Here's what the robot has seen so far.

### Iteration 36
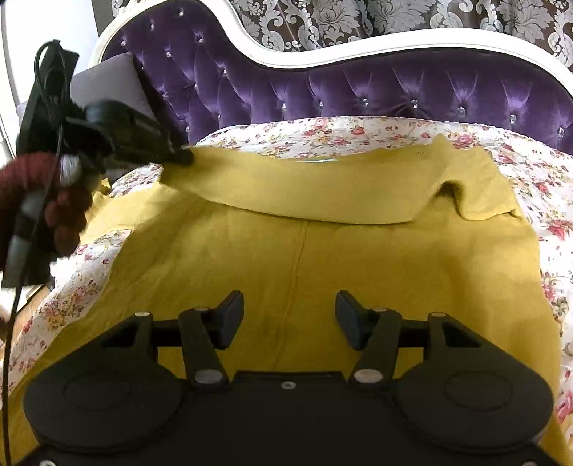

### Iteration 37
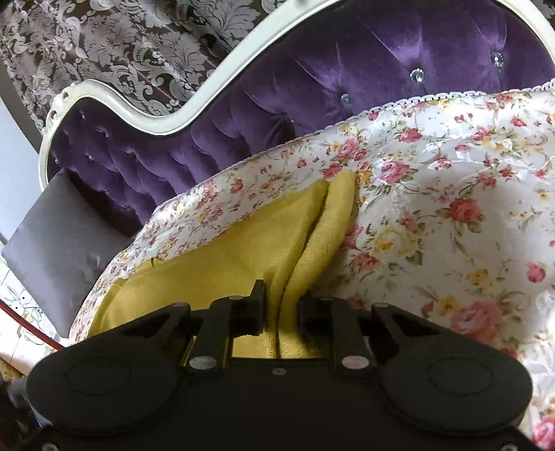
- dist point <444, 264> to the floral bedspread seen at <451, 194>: 5.3 cm.
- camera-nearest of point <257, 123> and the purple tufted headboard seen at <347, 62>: The purple tufted headboard seen at <347, 62>.
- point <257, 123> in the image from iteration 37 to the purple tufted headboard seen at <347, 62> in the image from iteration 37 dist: 16.0 cm.
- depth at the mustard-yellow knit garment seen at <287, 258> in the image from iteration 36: 20.1 cm.
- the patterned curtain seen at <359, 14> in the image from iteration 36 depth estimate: 39.0 cm.
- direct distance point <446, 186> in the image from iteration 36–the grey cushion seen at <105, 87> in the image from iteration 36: 71.0 cm.
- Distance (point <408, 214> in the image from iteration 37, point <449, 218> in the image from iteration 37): 2.7 cm.
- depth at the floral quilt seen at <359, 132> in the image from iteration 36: 41.3 cm.
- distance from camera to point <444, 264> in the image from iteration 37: 11.5 cm.
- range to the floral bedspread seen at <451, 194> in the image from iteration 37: 14.0 cm.
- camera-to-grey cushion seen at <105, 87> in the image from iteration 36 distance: 47.4 cm.
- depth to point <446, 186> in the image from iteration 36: 22.7 cm.
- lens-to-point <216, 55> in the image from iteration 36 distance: 55.8 cm.
